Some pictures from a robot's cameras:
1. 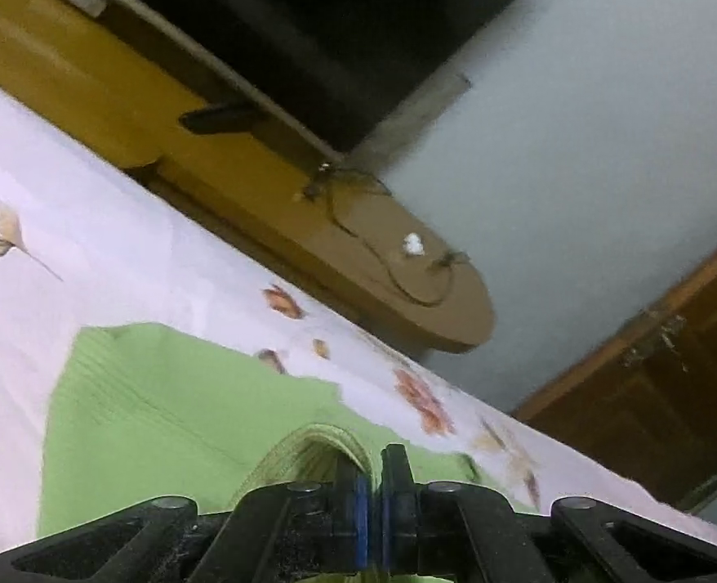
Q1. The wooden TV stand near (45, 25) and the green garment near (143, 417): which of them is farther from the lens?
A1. the wooden TV stand

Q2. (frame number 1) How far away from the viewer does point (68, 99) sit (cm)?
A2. roughly 59.5 cm

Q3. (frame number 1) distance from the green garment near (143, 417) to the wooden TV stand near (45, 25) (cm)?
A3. roughly 61.7 cm

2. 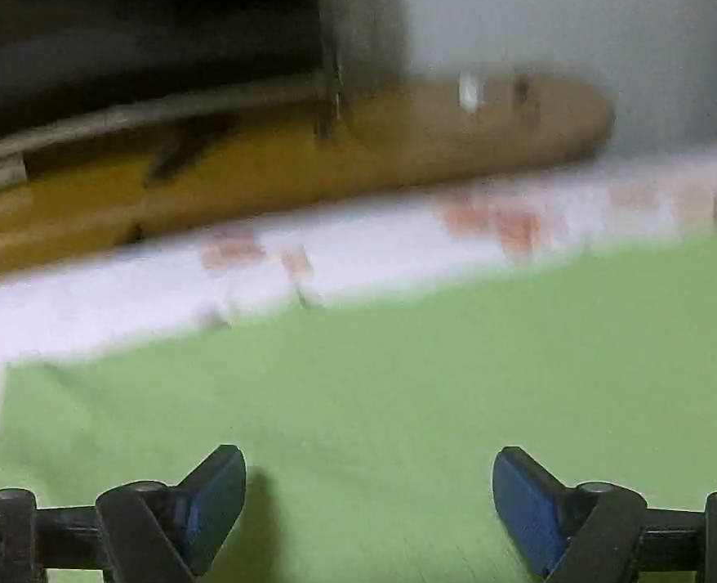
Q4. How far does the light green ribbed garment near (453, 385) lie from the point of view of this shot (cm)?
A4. roughly 21.8 cm

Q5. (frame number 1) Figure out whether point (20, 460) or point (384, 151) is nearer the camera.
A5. point (20, 460)

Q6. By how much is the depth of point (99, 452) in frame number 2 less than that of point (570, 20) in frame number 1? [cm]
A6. 88.4 cm

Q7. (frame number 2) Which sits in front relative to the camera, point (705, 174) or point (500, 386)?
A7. point (500, 386)

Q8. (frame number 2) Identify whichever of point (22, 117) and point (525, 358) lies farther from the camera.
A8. point (22, 117)

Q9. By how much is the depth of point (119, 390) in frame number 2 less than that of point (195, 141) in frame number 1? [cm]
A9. 53.1 cm

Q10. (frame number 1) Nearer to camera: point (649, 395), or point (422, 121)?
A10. point (422, 121)

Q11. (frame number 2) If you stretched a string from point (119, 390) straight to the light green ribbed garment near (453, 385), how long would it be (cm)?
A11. roughly 12.5 cm

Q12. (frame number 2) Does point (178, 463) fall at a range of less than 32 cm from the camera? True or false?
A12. true

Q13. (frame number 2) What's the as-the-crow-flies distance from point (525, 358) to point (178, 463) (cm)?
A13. roughly 13.2 cm

